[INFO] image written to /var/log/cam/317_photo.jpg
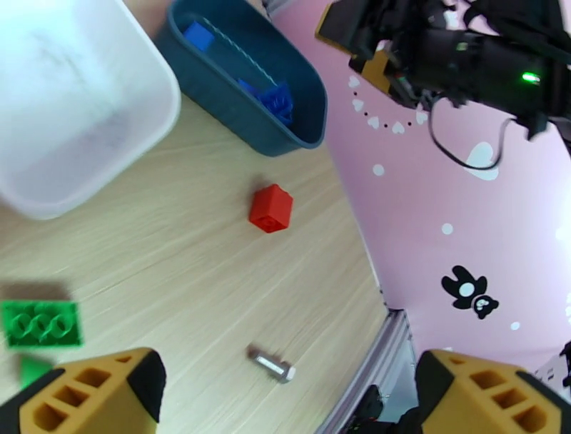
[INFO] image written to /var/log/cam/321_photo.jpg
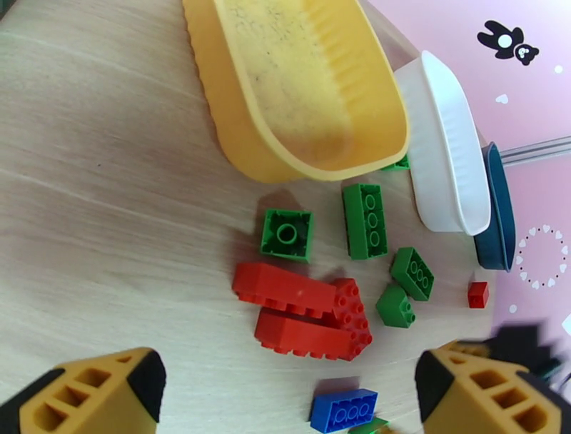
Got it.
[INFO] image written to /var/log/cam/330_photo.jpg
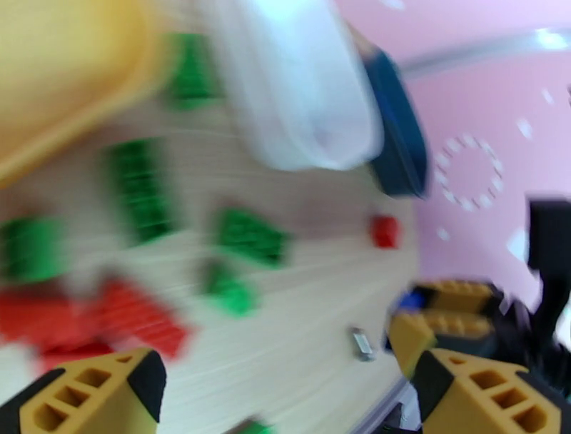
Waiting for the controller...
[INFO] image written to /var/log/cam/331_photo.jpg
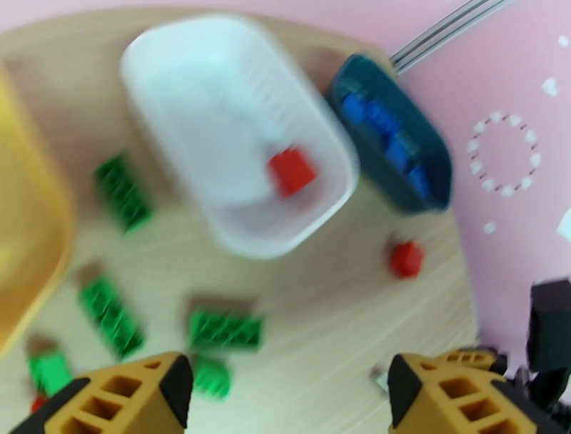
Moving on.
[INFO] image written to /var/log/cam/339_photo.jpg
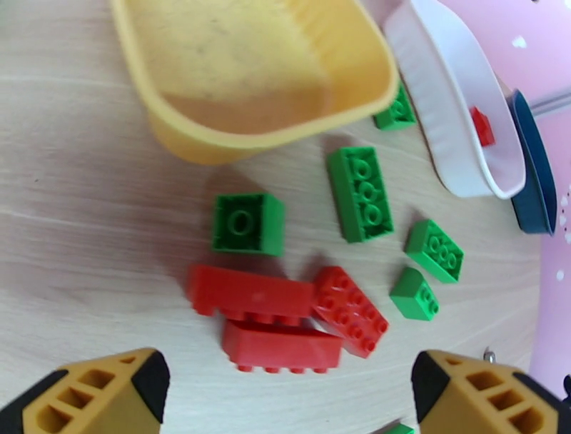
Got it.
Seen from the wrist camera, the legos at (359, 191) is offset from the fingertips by 1.8in to the right.
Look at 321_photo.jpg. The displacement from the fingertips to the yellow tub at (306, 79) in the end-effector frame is 0.6in to the right, 3.3in up and 8.9in forward.
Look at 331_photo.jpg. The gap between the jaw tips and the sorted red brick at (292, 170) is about 9.2in.
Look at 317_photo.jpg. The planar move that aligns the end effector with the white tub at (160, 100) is 4.0in to the left and 3.0in up.
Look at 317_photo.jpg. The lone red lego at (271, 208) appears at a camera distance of 12.1in.
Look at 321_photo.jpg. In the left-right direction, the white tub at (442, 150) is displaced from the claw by 6.7in to the right.
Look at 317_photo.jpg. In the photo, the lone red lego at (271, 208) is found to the left of the gripper.
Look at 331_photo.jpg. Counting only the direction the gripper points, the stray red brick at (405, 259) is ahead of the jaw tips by 9.5in.
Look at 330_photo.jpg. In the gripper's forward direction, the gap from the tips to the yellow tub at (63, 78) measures 4.2in.
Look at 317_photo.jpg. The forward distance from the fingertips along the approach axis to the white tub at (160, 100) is 6.6in.
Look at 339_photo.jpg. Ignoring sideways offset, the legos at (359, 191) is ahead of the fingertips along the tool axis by 5.0in.
